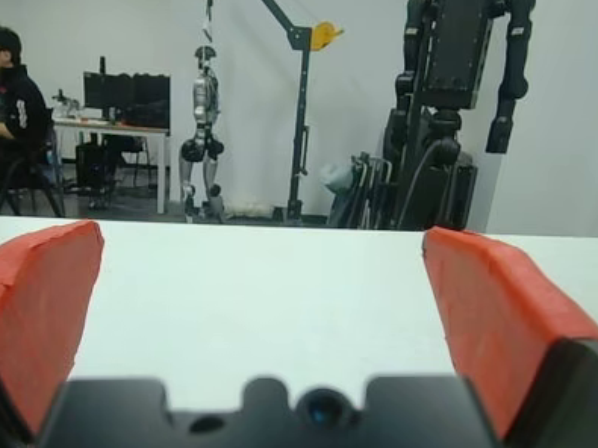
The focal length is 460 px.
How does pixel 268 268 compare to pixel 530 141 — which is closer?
pixel 268 268

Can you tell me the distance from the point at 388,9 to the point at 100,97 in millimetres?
2212

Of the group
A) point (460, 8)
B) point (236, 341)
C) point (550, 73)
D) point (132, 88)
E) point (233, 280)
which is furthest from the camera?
point (132, 88)

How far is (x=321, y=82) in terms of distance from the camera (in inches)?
115.68

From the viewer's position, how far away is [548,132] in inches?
88.34

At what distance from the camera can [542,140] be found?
225.3cm

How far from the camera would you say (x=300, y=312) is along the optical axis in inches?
16.16

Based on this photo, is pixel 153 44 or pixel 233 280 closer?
pixel 233 280

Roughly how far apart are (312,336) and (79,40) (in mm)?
4579

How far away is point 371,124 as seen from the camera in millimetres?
2987

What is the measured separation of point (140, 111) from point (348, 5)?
5.712 feet

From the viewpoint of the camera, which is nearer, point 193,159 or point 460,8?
point 460,8

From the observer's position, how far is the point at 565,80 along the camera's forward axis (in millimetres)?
2202

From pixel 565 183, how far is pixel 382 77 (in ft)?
3.988

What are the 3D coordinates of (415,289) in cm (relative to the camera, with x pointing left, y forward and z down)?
(-12.6, 50.0, 7.2)

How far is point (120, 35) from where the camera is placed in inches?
162.60

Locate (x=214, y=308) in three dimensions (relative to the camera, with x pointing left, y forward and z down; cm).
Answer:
(7.8, 40.7, 7.7)

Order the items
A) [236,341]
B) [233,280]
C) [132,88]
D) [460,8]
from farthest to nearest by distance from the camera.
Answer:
[132,88]
[460,8]
[233,280]
[236,341]

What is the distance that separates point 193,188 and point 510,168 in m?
1.728

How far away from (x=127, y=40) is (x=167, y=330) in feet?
14.387

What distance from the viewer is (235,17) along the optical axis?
282.6 centimetres

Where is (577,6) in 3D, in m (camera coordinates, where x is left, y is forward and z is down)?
(-1.185, 2.142, -0.919)

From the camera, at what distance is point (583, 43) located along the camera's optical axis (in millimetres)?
2170
